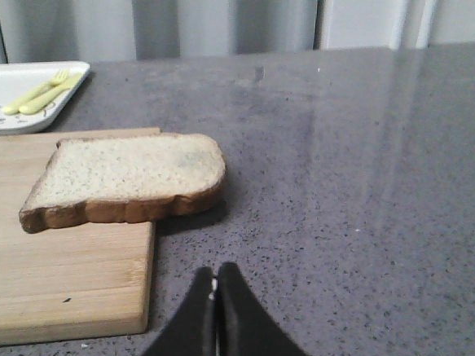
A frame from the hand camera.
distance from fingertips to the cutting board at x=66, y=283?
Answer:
About 14.3 centimeters.
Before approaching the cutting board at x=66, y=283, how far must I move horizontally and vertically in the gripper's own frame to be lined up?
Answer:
8.7 centimeters left and 6.0 centimeters down.
